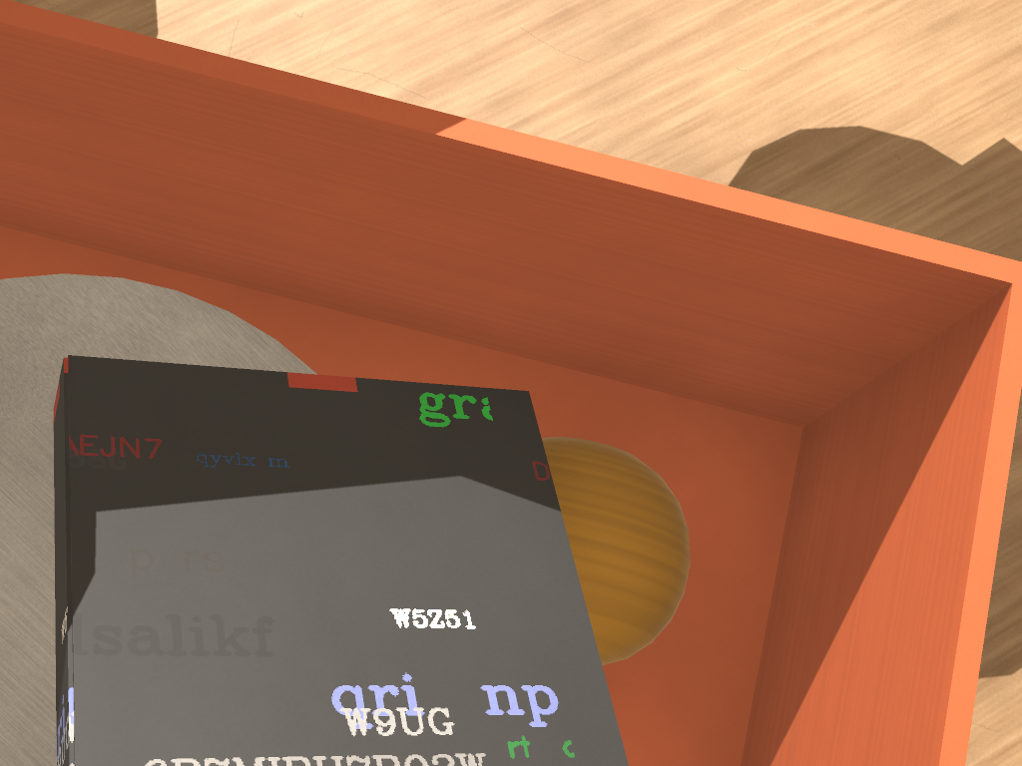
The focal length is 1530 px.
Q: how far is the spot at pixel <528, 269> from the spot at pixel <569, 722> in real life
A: about 5.1 inches
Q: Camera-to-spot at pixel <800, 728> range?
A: about 17.1 inches
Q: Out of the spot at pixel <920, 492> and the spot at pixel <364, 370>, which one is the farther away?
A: the spot at pixel <364, 370>
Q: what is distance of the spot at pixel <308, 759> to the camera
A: about 13.2 inches
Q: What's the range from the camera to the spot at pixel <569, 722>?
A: about 14.4 inches
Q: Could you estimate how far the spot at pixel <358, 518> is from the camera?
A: about 15.1 inches
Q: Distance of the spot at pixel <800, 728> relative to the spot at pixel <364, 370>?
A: about 7.1 inches
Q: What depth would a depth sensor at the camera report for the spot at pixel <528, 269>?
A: about 16.8 inches
